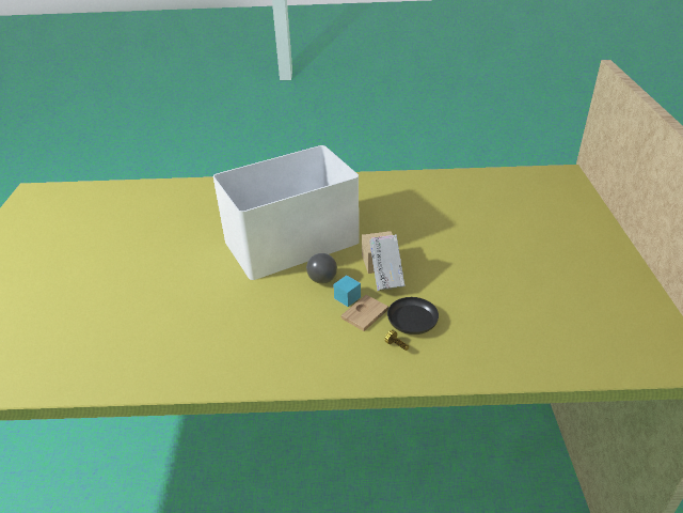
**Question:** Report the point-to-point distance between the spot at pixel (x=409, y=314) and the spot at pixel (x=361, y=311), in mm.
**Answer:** 84 mm

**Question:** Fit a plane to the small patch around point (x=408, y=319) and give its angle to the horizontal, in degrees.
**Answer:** 0 degrees

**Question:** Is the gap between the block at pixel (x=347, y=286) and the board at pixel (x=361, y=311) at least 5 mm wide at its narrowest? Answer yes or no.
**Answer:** yes

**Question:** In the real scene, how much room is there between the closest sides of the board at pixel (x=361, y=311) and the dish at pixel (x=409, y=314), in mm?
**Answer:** 8 mm

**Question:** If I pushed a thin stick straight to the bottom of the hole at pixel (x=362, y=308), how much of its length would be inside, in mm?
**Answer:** 7 mm

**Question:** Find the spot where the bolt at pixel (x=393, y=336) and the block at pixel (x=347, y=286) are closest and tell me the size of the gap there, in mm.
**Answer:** 109 mm

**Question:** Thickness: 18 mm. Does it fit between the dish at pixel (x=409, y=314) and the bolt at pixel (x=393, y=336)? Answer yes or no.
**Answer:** no

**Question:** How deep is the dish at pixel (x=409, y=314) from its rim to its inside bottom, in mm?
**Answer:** 13 mm

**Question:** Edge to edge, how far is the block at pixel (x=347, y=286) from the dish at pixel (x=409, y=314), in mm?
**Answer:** 65 mm

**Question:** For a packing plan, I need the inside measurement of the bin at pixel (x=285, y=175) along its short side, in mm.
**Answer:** 148 mm

